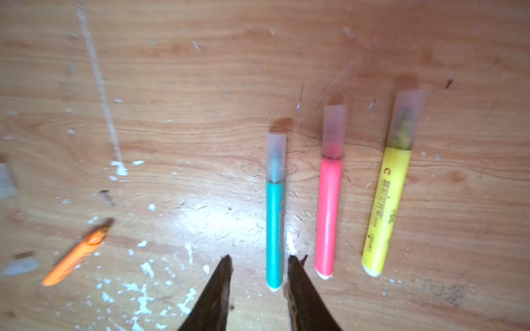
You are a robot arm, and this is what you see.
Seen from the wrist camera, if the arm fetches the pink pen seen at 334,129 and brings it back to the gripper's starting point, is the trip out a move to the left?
no
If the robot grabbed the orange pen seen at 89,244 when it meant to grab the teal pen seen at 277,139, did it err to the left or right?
left
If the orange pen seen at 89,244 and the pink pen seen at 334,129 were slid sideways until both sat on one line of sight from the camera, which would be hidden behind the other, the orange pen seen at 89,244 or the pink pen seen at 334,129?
the orange pen
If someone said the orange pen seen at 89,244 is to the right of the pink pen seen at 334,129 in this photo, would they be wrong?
yes
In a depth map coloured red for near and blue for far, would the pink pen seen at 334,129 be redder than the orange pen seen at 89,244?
yes
